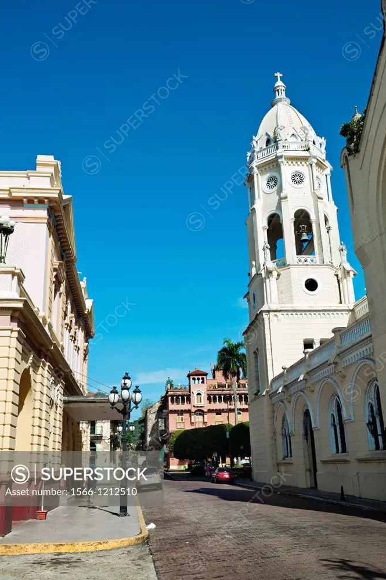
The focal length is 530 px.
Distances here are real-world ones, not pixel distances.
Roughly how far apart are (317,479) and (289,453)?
605cm

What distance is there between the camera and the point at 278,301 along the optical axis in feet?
123

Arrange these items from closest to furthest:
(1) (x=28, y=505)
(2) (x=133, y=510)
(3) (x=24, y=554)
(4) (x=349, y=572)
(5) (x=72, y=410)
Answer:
(4) (x=349, y=572) < (3) (x=24, y=554) < (1) (x=28, y=505) < (2) (x=133, y=510) < (5) (x=72, y=410)

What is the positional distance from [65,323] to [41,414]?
8162 mm

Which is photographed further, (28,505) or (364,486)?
(364,486)

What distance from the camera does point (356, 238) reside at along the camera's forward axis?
58.3 ft

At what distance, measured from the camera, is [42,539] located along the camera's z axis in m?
11.4

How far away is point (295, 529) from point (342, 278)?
91.0ft

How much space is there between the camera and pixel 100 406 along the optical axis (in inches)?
938

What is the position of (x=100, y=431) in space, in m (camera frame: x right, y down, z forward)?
(-11.93, 18.24, 68.15)

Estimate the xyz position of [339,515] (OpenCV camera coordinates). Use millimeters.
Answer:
(4194, 6448, 15057)

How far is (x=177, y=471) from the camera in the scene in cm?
7171

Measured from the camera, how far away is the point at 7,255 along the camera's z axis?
60.2 feet

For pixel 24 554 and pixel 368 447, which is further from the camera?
pixel 368 447

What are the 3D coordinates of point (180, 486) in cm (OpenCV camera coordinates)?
(-82, 1325, 3548)

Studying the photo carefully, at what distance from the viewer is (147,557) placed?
991 centimetres

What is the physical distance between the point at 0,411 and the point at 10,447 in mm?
936

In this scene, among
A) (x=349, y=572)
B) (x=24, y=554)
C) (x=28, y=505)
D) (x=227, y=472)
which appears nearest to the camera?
(x=349, y=572)

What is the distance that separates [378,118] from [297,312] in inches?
826

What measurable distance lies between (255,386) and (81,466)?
48.7 feet

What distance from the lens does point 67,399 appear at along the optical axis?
74.3 feet

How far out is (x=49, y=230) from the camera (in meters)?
19.0
